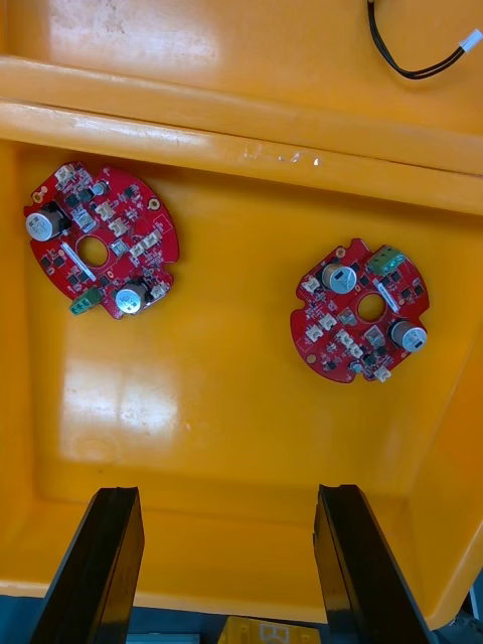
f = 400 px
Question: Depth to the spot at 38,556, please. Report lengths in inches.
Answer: 11.1

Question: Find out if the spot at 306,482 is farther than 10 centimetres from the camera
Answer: Yep

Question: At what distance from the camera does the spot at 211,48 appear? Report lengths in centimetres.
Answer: 20.4

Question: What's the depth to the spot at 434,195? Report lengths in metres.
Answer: 0.170

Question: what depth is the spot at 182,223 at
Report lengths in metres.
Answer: 0.238

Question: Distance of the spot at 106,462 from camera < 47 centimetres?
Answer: Yep

